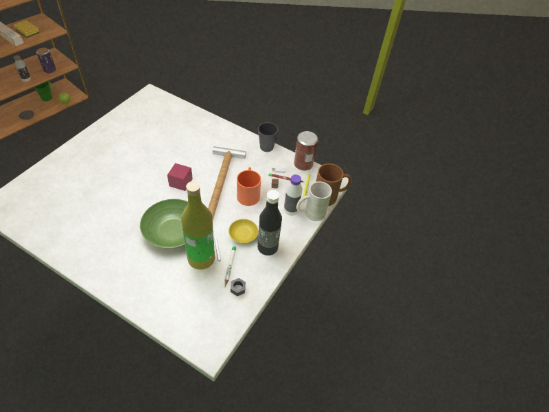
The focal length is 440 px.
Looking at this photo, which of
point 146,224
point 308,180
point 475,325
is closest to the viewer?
point 146,224

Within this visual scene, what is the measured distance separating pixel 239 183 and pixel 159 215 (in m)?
0.252

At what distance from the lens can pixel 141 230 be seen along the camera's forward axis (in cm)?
121.6

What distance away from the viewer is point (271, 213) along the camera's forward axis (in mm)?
1111

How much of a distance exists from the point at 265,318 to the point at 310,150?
2.644 feet

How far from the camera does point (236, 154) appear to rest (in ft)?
4.775

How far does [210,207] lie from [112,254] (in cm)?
30.1

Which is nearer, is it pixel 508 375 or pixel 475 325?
pixel 508 375

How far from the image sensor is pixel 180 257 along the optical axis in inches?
47.87

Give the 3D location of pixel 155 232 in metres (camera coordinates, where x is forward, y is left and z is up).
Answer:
(1.255, 0.342, -0.076)

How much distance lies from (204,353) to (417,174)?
1767mm

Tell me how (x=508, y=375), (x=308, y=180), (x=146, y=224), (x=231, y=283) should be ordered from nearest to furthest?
1. (x=231, y=283)
2. (x=146, y=224)
3. (x=308, y=180)
4. (x=508, y=375)

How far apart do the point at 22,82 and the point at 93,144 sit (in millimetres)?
1266

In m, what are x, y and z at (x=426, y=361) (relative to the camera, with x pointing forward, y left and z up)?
(1.769, -0.615, -0.629)

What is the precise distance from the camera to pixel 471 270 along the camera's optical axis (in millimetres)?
2058

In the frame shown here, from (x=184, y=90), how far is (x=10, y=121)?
100.5cm

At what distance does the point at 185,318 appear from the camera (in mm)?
1103

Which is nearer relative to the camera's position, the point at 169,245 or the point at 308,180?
the point at 169,245

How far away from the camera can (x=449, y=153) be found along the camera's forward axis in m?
2.564

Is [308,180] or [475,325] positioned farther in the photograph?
[475,325]

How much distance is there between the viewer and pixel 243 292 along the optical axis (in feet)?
3.790

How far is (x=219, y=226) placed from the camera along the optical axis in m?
1.290

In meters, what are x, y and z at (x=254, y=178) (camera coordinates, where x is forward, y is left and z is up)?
(1.349, 0.062, 0.084)
